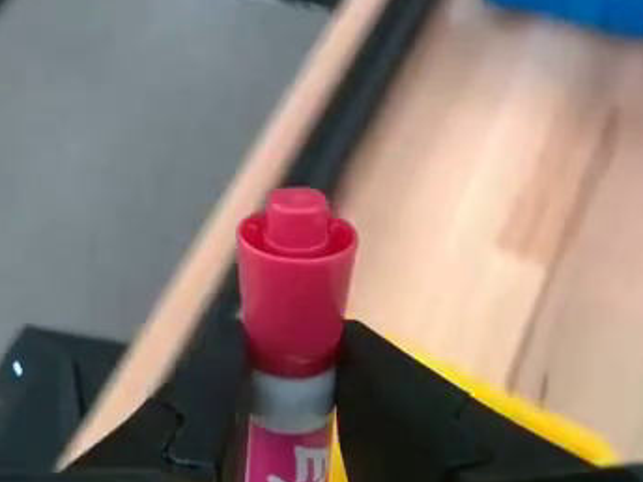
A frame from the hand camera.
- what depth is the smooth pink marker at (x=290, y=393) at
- Approximately 9.8 centimeters.
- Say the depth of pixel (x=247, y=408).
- Approximately 8.2 centimeters.
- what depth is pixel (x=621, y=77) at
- Approximately 30.2 centimeters.
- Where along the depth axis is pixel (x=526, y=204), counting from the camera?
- Approximately 27.5 centimeters.
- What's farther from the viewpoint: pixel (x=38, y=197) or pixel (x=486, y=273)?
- Pixel (x=38, y=197).
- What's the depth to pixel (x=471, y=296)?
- Approximately 25.7 centimeters.
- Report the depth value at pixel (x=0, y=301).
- Approximately 121.8 centimeters.
